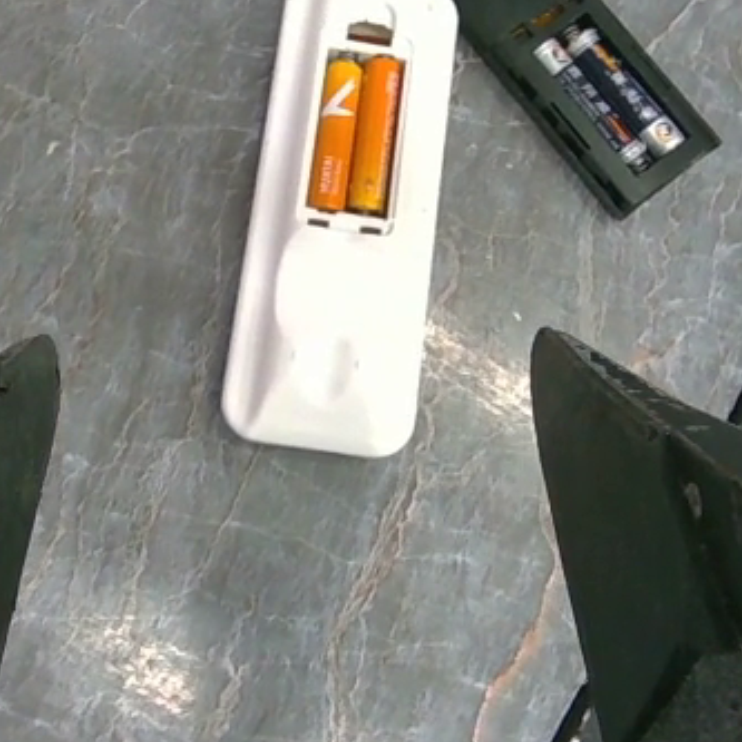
distance from fingertips to the orange battery located at (344, 76): 10.8 centimeters.
